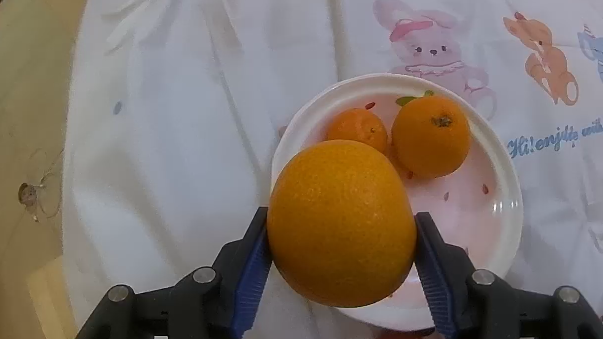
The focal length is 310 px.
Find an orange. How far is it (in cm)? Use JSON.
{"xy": [339, 219], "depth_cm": 8.7}
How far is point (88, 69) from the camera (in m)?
0.21
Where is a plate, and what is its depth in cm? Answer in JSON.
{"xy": [475, 205], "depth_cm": 23.7}
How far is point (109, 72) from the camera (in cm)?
19.8
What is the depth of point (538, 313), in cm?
6.0
